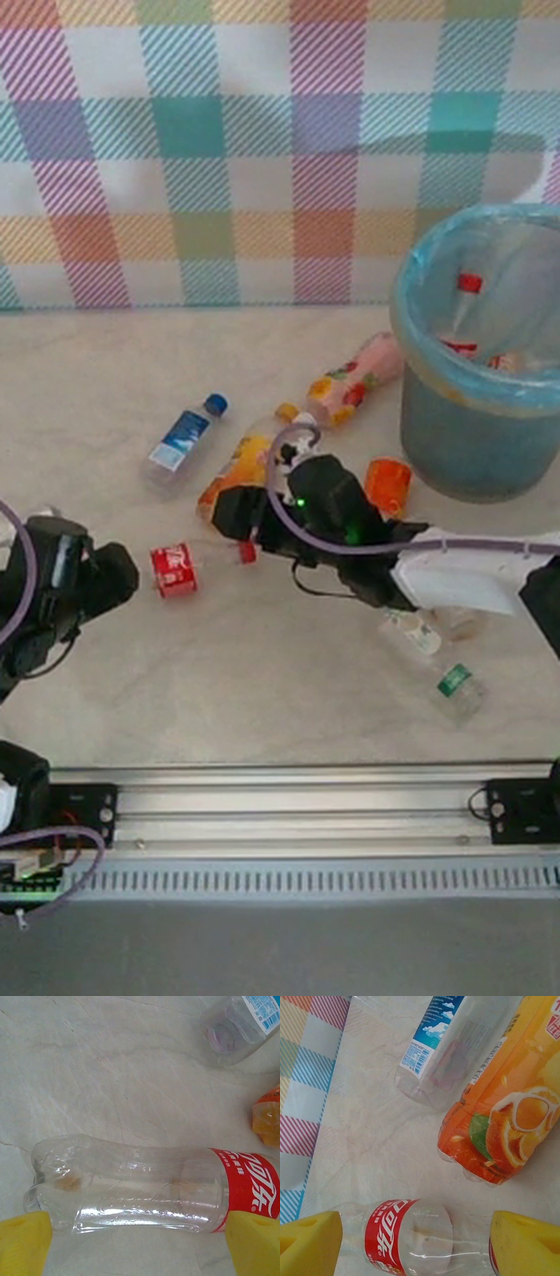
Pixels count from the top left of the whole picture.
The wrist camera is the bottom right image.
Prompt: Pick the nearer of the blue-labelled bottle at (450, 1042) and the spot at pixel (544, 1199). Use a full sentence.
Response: Between the blue-labelled bottle at (450, 1042) and the spot at pixel (544, 1199), the one that comes first in depth is the spot at pixel (544, 1199).

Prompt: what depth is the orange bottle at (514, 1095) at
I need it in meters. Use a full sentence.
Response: The distance from the camera to the orange bottle at (514, 1095) is 0.126 m.

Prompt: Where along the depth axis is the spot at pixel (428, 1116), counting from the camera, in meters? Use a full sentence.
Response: The spot at pixel (428, 1116) appears at a camera distance of 0.259 m.

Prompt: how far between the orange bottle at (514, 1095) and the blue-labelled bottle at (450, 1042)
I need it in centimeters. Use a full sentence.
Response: The distance separating the orange bottle at (514, 1095) and the blue-labelled bottle at (450, 1042) is roughly 9.3 cm.

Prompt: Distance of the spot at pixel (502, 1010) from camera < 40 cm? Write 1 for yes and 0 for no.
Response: 1

